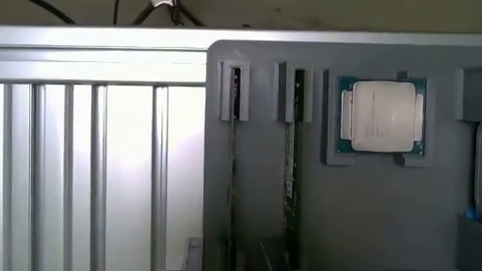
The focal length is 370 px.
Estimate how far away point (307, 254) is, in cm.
23.3
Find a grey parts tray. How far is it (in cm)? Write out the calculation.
Position in the image: (374, 214)
Edge pixels: (205, 180), (472, 180)
Size in pixels = 472 - 205 = 267 px
True size ≈ 16.9 cm
Distance from the camera = focal length × true size / size in pixels = 370 × 16.9 / 267 = 23.4 cm
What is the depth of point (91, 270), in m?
0.24
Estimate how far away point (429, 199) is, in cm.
23.3
